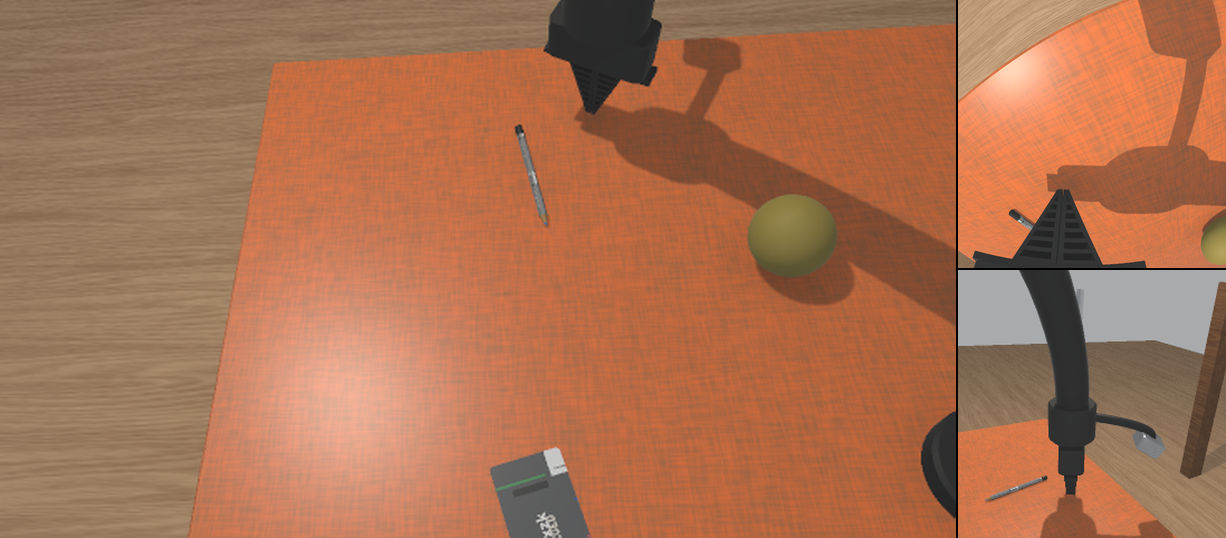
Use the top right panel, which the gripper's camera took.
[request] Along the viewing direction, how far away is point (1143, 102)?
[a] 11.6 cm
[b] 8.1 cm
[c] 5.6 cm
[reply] [a] 11.6 cm
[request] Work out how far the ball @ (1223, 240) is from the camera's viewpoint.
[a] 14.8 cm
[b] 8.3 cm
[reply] [a] 14.8 cm
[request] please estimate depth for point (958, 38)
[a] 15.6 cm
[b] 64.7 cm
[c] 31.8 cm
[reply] [b] 64.7 cm
